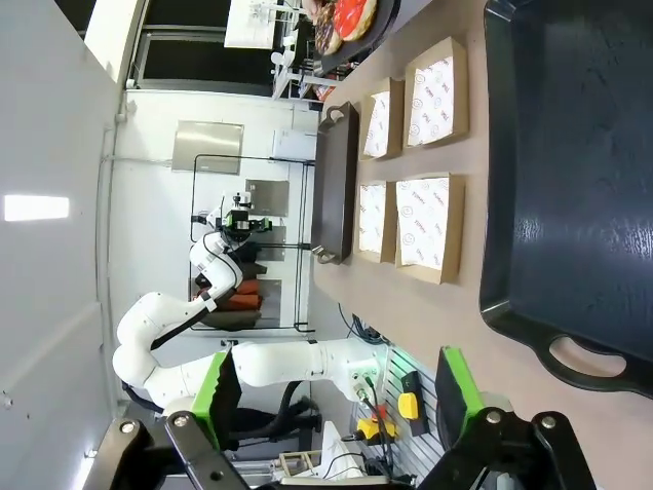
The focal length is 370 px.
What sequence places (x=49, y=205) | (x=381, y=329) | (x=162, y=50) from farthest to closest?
(x=162, y=50) > (x=49, y=205) > (x=381, y=329)

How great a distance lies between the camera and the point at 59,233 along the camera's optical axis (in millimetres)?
2579

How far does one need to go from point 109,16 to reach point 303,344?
14.028 ft

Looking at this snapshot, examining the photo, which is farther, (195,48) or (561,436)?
(195,48)

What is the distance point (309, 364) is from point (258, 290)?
351.3cm

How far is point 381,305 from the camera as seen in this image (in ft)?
2.277

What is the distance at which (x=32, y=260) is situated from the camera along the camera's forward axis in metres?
2.120

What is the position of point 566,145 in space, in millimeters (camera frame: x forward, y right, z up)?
(293, 227, 96)

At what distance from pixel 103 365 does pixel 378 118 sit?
14.391ft

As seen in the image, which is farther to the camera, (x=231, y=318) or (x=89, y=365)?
(x=231, y=318)

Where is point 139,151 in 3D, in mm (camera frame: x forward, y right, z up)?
(3837, -2164, 1088)

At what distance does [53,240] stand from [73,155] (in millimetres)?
789

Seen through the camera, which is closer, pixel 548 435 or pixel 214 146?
pixel 548 435

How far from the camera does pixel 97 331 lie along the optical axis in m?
3.527

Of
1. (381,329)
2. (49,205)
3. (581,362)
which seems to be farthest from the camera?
(49,205)

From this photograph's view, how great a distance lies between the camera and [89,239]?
10.903ft

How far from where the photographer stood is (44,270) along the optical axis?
7.654ft

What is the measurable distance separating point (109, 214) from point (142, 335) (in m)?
3.557

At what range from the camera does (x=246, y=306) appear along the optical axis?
4.249 metres

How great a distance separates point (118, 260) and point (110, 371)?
1380 millimetres

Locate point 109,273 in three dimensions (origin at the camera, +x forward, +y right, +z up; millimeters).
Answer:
(3898, -2584, -329)

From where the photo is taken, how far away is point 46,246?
2363mm

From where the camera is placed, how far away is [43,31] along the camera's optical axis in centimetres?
168.3
